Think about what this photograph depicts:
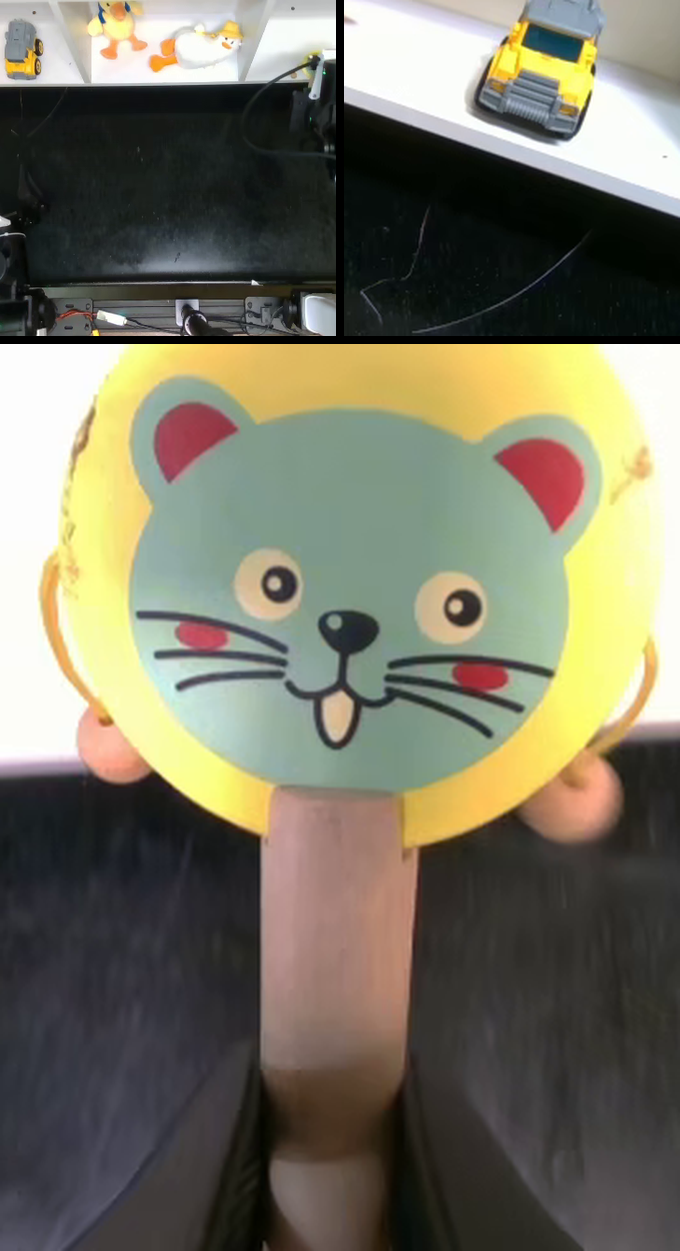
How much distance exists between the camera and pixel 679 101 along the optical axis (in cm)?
42.7

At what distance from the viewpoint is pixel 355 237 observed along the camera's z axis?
330mm

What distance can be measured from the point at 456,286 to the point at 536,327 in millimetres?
53

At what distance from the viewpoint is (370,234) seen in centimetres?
33.8

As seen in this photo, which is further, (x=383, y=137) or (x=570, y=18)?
(x=383, y=137)

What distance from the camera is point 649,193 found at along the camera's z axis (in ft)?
1.018

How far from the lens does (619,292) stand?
37.7cm

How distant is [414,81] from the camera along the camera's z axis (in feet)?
1.067

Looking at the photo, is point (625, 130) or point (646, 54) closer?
point (625, 130)

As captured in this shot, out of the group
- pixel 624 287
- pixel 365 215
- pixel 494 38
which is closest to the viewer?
pixel 365 215

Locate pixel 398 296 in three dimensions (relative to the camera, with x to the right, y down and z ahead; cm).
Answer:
(-6.7, 7.5, 30.2)

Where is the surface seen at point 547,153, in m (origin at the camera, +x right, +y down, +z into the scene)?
(0.018, -0.008, 0.303)

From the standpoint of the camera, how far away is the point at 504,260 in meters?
0.362

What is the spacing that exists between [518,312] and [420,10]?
0.850 feet

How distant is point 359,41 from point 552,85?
0.475ft

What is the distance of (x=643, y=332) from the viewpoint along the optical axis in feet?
1.155

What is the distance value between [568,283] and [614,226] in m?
0.092

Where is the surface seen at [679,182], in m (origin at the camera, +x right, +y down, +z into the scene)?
(0.092, 0.008, 0.324)

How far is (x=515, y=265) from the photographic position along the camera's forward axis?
0.362 m

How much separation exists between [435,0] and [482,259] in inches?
9.29

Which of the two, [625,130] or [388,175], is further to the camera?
[388,175]

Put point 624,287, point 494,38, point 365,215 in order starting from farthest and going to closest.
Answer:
1. point 494,38
2. point 624,287
3. point 365,215

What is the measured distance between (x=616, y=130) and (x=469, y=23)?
16.5 cm
